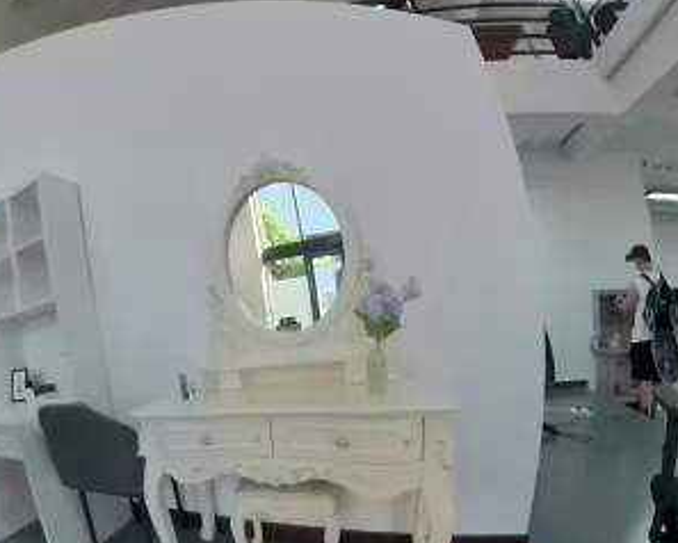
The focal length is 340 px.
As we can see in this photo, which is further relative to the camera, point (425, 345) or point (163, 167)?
point (163, 167)

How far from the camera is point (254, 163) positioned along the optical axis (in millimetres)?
1354

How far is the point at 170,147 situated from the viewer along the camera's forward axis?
55.48 inches

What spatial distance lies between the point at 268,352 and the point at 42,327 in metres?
1.368

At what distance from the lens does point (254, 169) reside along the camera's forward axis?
1329mm

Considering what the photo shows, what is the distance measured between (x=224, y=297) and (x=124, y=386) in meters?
0.700

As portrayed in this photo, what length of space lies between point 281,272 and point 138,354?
76.1cm

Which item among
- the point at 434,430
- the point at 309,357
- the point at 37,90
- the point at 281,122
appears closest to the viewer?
the point at 434,430

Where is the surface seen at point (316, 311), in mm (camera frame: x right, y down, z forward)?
(-78, 141, 1297)

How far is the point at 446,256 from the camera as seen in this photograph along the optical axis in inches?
49.84

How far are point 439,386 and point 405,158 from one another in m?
0.772

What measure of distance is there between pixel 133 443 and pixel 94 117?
160.3cm

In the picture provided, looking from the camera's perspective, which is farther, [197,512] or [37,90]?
[37,90]

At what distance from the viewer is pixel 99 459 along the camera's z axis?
86.4 centimetres

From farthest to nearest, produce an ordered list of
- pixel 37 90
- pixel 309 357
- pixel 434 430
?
pixel 37 90
pixel 309 357
pixel 434 430

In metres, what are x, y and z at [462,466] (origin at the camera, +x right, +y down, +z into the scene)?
(0.491, 0.647, 1.188)

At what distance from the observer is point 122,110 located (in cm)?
146.0

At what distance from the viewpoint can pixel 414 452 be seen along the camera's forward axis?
2.683ft

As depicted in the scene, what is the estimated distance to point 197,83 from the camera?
4.653 ft

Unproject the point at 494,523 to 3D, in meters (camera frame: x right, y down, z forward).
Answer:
(0.676, 0.864, 1.160)

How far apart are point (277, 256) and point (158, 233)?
0.534 m

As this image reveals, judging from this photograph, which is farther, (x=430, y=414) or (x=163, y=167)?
(x=163, y=167)

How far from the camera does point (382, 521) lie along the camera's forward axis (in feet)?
3.956
